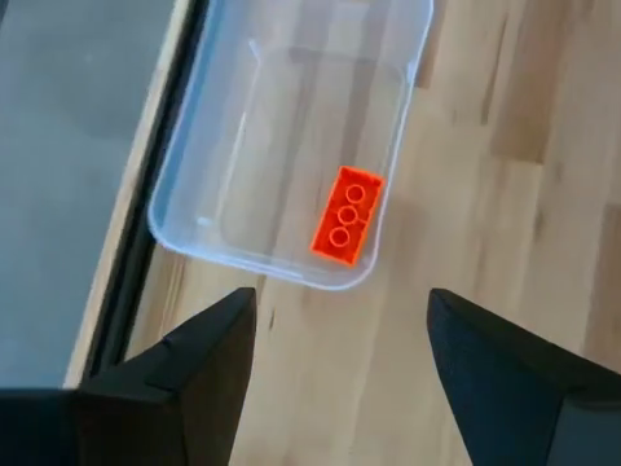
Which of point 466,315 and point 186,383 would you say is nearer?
point 186,383

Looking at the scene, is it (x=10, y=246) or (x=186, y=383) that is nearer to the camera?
(x=186, y=383)

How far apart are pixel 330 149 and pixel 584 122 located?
0.18 m

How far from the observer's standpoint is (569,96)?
0.978 ft

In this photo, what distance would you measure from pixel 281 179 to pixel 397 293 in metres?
0.12

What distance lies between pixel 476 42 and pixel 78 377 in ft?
1.29

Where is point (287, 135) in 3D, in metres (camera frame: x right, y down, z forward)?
(-0.017, -0.076, 0.326)

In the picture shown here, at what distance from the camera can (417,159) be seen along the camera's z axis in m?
0.31

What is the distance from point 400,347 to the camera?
288 mm

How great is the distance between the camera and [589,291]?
27.5 centimetres

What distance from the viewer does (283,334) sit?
303 millimetres

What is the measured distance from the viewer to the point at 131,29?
1.37 metres

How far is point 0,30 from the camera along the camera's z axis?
4.752 ft

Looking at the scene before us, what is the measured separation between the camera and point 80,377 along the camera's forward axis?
312mm

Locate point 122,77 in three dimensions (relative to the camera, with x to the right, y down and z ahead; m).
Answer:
(-0.604, -0.500, 1.343)

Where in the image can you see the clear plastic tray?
[217,207]

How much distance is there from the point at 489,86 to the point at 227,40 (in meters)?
0.21

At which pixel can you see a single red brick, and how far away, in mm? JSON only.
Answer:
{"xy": [347, 218], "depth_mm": 291}

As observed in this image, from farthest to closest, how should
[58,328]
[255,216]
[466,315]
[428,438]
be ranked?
[58,328] → [255,216] → [428,438] → [466,315]
